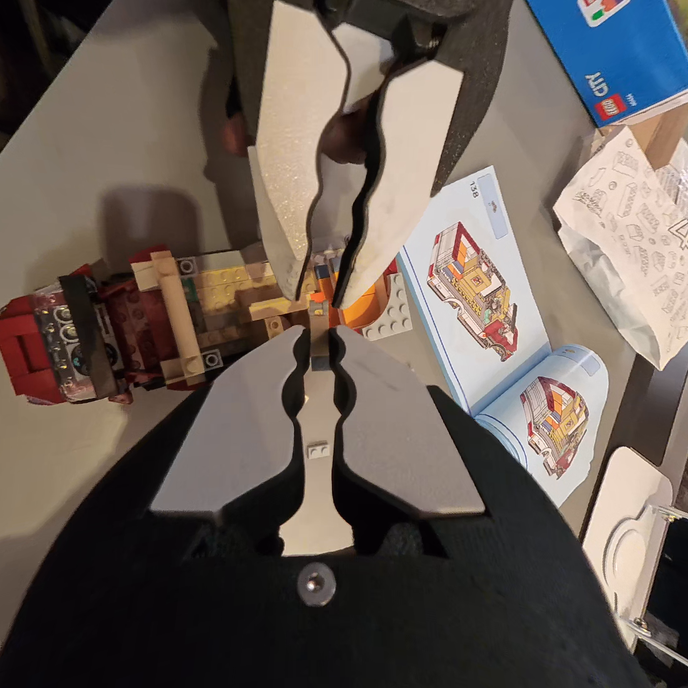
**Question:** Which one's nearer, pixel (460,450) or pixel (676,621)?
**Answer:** Pixel (460,450) is closer.

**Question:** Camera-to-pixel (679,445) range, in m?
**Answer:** 0.482 m, roughly.

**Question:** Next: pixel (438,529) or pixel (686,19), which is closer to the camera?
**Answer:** It looks like pixel (438,529) is nearer.

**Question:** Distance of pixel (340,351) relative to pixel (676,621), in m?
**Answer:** Approximately 1.828 m.

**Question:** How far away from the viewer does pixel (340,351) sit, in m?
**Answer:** The camera is 0.114 m from pixel (340,351).

